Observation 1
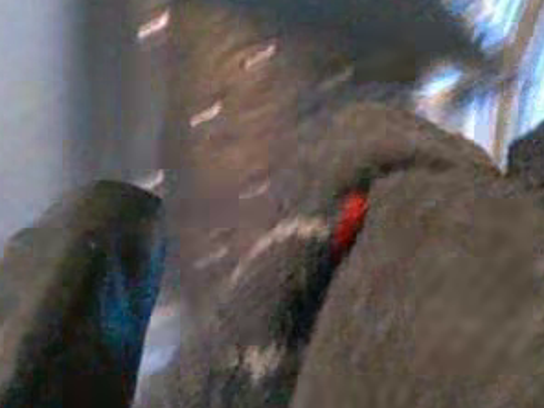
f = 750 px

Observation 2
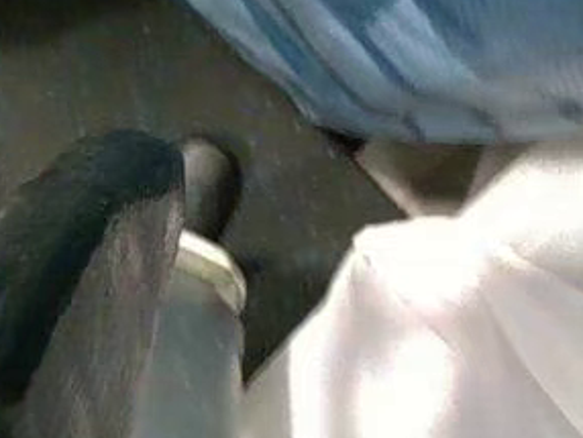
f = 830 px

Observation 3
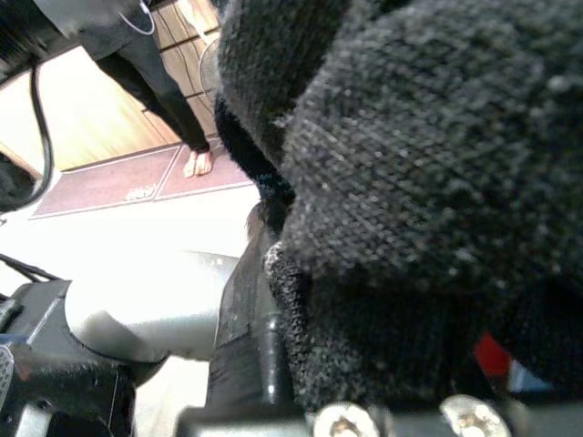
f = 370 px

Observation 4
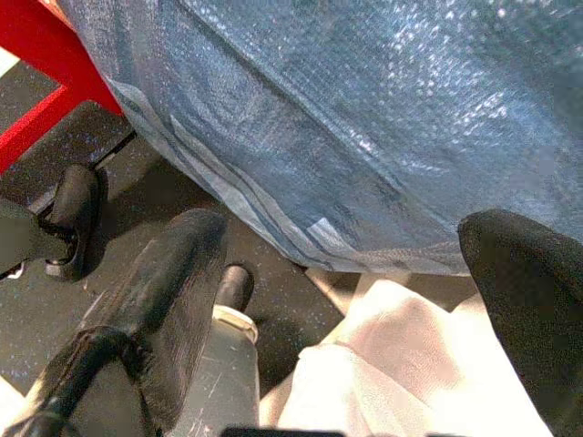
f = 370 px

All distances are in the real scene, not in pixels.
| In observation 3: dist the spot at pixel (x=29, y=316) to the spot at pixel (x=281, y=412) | 28.3cm |
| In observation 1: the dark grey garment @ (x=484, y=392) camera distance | 5.6cm |
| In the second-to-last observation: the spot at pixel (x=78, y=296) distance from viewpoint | 26.3cm |
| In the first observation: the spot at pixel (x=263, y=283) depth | 7.4cm |
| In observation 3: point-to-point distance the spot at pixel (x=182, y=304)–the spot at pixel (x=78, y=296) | 7.8cm |
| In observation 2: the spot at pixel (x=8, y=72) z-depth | 61.1cm |
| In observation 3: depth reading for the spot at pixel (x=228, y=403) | 6.2cm |
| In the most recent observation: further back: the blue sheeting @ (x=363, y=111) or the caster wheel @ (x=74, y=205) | the caster wheel |
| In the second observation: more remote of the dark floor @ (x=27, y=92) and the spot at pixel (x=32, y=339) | the dark floor @ (x=27, y=92) |
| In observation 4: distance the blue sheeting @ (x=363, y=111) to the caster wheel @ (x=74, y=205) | 57.6cm |
